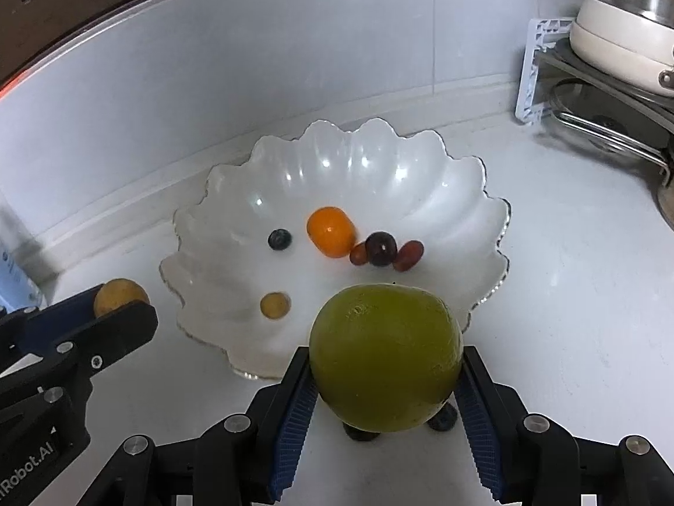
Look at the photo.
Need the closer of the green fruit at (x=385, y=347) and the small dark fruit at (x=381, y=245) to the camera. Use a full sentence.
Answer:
When the green fruit at (x=385, y=347) and the small dark fruit at (x=381, y=245) are compared by distance to the camera, the closer is the green fruit.
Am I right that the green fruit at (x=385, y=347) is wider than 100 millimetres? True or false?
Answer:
false
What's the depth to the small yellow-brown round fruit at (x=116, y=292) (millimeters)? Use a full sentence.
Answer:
The small yellow-brown round fruit at (x=116, y=292) is at a depth of 121 millimetres.
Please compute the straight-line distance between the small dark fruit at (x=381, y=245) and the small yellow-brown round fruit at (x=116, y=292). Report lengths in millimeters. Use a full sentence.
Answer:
Measured point to point, the small dark fruit at (x=381, y=245) and the small yellow-brown round fruit at (x=116, y=292) are 208 millimetres apart.
